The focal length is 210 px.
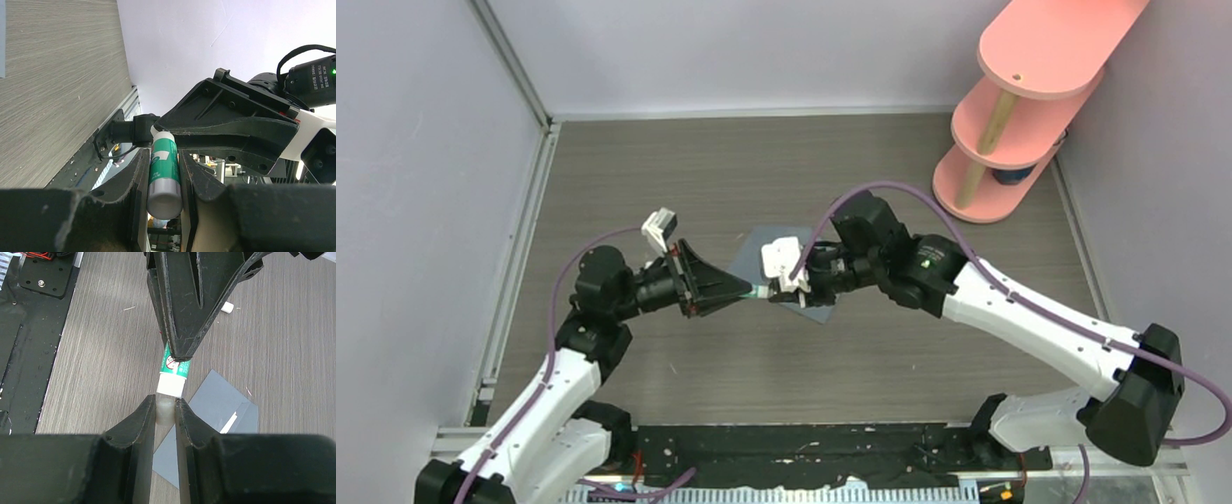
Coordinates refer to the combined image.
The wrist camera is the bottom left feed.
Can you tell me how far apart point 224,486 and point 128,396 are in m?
0.339

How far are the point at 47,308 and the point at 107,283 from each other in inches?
4.50

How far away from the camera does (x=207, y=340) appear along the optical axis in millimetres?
423

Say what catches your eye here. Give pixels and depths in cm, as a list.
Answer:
- envelope (213, 398): 40.4 cm

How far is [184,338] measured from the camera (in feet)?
0.420

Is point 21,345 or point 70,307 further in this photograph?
point 70,307

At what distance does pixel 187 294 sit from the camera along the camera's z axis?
127 millimetres

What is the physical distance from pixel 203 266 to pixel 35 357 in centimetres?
31.0

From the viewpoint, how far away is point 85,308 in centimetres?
36.3

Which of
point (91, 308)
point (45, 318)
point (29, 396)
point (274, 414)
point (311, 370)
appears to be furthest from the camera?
point (311, 370)

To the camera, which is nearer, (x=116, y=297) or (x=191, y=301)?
(x=191, y=301)

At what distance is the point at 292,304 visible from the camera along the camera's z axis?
51.2 cm

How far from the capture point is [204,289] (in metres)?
0.128

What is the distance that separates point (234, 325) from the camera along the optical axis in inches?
17.67

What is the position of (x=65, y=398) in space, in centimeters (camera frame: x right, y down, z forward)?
(-16.7, 3.4, 33.0)

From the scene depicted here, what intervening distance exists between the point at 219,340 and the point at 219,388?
0.333 ft

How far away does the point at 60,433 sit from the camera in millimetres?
320

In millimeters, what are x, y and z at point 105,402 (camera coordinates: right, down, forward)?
(-107, 42, 347)
